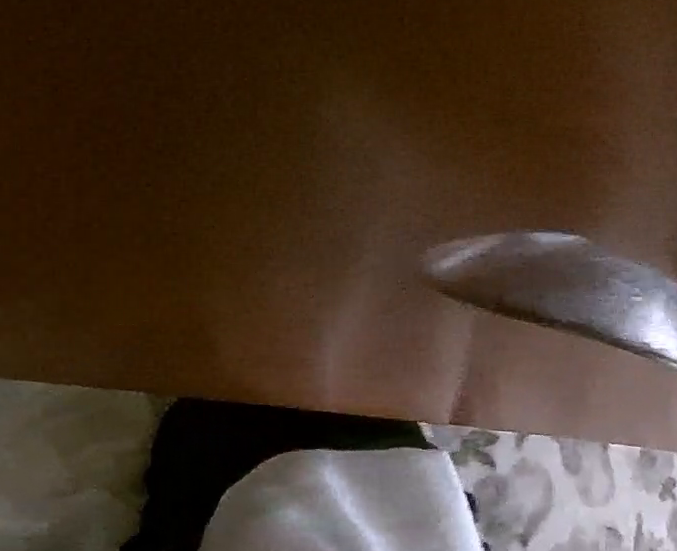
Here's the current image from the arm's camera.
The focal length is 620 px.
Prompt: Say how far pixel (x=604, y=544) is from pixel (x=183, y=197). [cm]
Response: 38.8

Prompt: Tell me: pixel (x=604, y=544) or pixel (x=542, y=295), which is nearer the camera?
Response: pixel (x=542, y=295)

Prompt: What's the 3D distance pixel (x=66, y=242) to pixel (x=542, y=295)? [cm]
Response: 6.3

